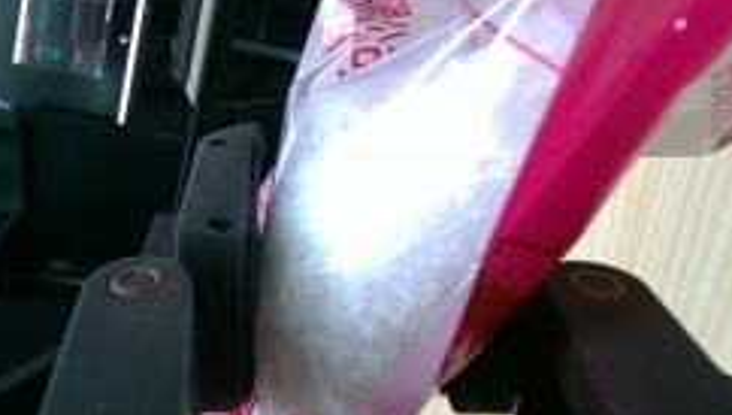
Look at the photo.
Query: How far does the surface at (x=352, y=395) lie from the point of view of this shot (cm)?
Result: roughly 8.1 centimeters
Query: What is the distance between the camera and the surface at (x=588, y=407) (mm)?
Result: roughly 66 millimeters
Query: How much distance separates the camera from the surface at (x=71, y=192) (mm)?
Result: roughly 1928 millimeters
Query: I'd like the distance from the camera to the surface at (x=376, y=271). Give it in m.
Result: roughly 0.077 meters
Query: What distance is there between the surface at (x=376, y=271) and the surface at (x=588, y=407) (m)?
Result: roughly 0.026 meters
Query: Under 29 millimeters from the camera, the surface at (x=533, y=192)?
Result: no
